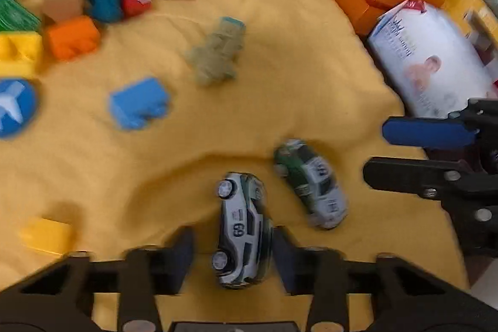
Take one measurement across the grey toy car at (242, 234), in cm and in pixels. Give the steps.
True size ≈ 5.8 cm
Endpoints: (238, 288), (248, 173)
Size in the image = √((248 − 238)² + (288 − 173)²) = 115 px
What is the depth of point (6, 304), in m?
0.057
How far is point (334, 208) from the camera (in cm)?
19.3
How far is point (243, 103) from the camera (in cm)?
21.6
